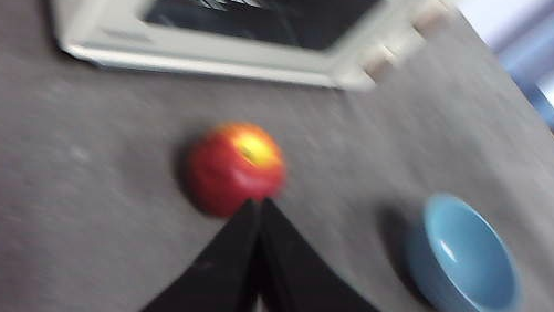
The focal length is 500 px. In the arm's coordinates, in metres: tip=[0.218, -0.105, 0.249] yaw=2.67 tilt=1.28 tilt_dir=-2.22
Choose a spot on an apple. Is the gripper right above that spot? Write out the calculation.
Apple: at (234, 165)
Spot straight below the gripper: below the picture
Offset right in the picture ≈ 0.073 m
Offset up in the picture ≈ 0.173 m
Picture right, in the arm's axes = (cos(yaw), sin(yaw)) = (cos(2.67), sin(2.67)) = (-0.891, 0.454)
Picture up, in the arm's axes = (-sin(yaw), cos(yaw)) = (-0.454, -0.891)
Move = offset right × picture right + offset up × picture up = 0.073 × (-0.891, 0.454) + 0.173 × (-0.454, -0.891) = (-0.144, -0.121) m
Goal = tip + move = (0.218, -0.105) + (-0.144, -0.121) = (0.074, -0.226) m
Length of the move = √((-0.144)² + (-0.121)²) = 0.188 m
Lined up (within 0.02 m)? 0.188 ≥ 0.02, so no
